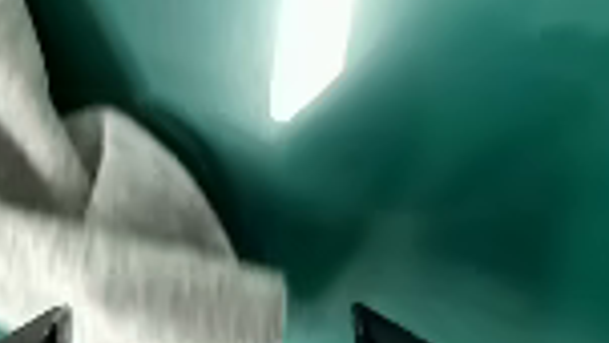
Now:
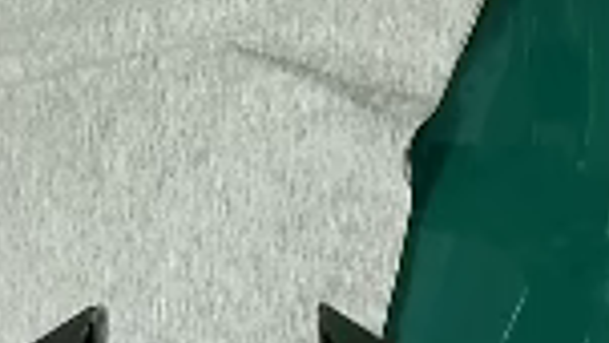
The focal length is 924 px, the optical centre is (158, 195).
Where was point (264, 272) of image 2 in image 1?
out of view
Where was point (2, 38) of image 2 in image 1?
out of view
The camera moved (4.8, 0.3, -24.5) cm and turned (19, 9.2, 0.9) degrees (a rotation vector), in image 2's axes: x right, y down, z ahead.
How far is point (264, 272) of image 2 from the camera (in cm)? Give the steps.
In image 1: out of view, so can't triangulate
Depth by eye ≈ 36.8 cm
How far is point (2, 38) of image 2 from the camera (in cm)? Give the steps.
In image 1: out of view, so can't triangulate
Depth by eye ≈ 39.3 cm
